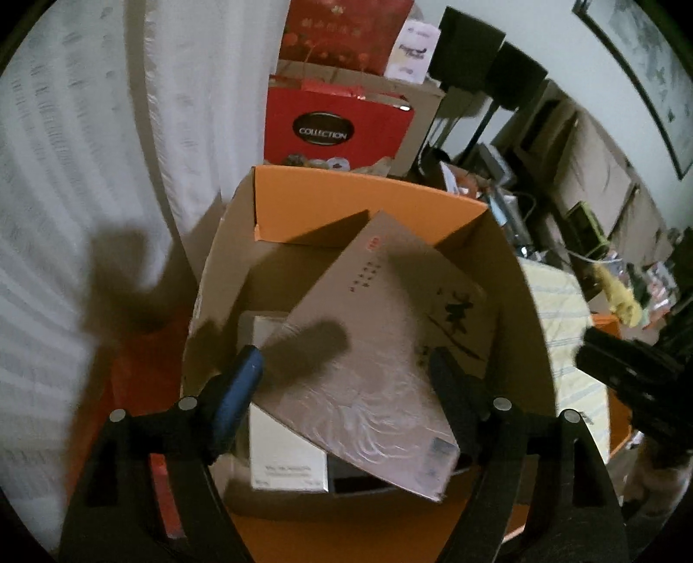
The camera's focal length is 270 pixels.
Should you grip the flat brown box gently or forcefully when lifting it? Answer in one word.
Gently
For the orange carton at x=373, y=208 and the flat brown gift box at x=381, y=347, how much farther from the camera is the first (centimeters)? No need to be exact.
8
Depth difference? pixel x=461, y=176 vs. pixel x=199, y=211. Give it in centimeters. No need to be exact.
46
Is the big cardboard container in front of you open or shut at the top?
The big cardboard container is open at the top.
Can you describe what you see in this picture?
I see an open cardboard box holding a flat brown box and a smaller white box, with red packages behind it, a white curtain on the left and a cluttered room on the right.
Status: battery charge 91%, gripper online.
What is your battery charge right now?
91%
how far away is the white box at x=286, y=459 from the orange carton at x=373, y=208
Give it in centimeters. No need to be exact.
22
